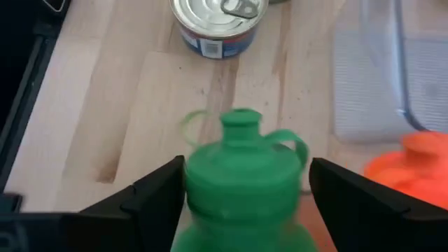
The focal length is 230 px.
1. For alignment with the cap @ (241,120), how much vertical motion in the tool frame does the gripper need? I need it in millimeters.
27 mm up.
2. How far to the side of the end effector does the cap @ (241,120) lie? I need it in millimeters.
4 mm to the left.
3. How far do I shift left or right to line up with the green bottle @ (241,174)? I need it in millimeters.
4 mm to the left.
